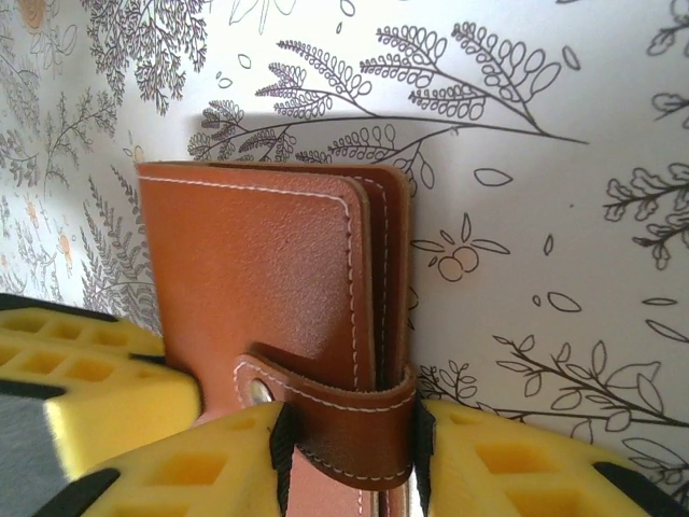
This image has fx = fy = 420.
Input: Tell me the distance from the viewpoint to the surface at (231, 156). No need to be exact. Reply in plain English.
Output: The camera is 12 cm from the surface at (231, 156).
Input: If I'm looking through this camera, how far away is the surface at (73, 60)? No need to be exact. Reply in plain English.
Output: 18 cm from the camera.
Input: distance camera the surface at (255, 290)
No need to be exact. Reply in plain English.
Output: It's roughly 9 cm from the lens.
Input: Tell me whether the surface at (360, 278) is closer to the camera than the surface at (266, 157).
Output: yes
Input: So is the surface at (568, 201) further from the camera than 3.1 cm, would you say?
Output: yes
